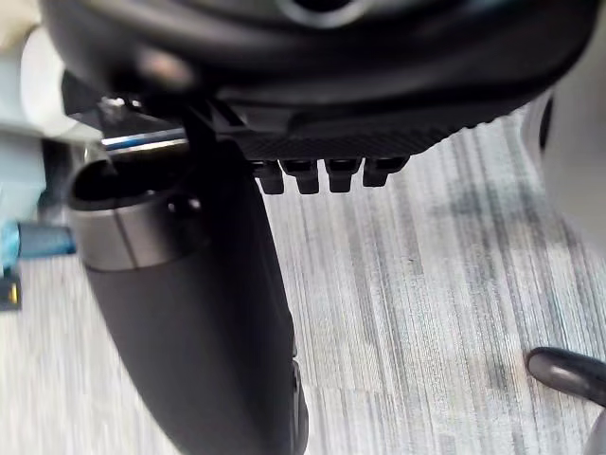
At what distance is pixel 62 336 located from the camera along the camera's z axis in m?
1.513

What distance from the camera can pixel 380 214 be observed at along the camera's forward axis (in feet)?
2.047

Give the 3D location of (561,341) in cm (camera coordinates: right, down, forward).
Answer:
(42.4, 18.7, 47.8)

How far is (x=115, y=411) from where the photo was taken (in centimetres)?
118.5

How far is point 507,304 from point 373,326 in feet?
0.841

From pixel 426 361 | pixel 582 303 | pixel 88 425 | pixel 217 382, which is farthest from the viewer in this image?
pixel 88 425

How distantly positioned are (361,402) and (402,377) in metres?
0.120

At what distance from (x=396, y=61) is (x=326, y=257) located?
2.163 feet

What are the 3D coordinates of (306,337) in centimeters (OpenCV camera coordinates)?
(-1.1, 26.9, 71.7)

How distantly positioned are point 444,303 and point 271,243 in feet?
1.890

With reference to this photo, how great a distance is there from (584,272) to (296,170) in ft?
1.914

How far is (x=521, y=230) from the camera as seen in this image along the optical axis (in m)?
0.502

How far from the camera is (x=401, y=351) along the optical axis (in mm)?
596

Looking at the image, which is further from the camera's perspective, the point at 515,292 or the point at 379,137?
the point at 515,292

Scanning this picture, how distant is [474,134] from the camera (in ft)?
1.749

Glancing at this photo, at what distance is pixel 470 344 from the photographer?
1.768 ft

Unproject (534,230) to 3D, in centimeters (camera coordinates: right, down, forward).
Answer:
(38.8, -0.1, 49.4)

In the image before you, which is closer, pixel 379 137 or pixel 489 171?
pixel 379 137

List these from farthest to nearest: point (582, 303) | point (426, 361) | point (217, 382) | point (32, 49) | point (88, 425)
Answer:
point (88, 425), point (32, 49), point (426, 361), point (582, 303), point (217, 382)

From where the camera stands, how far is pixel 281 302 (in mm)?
65

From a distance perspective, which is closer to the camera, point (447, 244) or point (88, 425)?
point (447, 244)

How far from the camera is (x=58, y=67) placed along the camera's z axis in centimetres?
73.3

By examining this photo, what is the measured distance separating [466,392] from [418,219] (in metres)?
0.343
